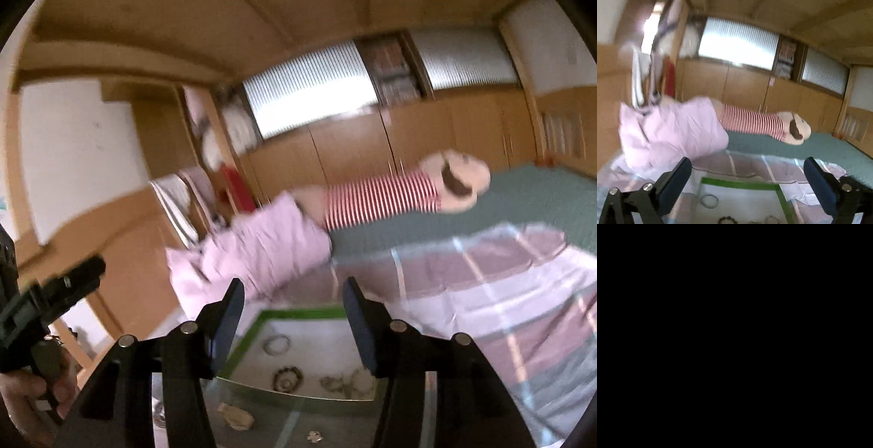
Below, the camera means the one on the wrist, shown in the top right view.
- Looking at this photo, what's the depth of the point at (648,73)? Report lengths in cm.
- 65.1cm.
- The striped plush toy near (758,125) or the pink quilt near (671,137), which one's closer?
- The pink quilt.
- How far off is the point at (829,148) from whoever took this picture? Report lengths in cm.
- 100.6cm.
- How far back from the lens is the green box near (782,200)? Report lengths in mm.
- 372mm.
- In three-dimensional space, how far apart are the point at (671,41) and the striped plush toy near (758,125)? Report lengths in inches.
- 39.6in.
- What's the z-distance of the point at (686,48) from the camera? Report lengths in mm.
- 1063mm.
